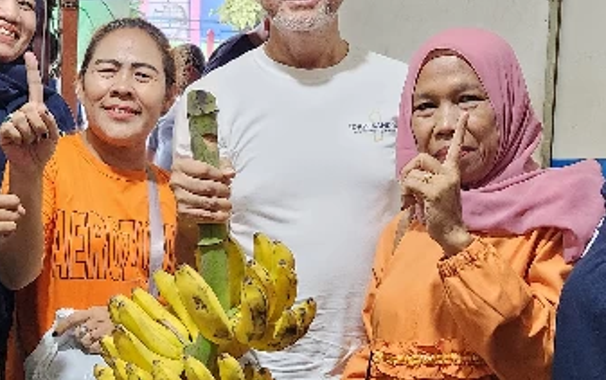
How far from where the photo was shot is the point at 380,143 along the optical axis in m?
1.83

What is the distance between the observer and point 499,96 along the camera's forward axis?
1.51m

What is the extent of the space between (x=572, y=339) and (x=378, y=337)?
38 centimetres

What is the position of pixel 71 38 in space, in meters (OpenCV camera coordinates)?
(-1.23, -0.80, 4.95)

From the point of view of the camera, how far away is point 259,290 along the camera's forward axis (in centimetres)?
133

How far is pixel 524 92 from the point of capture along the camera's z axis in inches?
61.8

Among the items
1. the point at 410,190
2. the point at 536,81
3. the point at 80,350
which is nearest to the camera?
the point at 410,190

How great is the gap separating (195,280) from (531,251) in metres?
0.53

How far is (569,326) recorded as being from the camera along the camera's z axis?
1249mm

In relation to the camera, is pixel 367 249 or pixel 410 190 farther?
pixel 367 249

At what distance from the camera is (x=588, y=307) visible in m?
1.21

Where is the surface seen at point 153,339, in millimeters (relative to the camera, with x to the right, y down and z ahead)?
(-224, 225, 1377)

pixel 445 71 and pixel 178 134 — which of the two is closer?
pixel 445 71

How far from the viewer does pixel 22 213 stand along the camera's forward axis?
158 centimetres

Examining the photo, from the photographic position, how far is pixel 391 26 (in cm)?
419

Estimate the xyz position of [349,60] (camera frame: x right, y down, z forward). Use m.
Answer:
(0.10, -0.28, 1.95)

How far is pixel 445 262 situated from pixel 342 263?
464 mm

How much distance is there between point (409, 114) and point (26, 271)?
0.76 m

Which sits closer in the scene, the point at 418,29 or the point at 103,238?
the point at 103,238

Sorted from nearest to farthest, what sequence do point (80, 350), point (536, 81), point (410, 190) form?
point (410, 190) < point (80, 350) < point (536, 81)

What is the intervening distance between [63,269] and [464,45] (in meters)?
0.90

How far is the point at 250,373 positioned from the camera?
143 cm

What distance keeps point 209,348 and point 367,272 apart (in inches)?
21.0
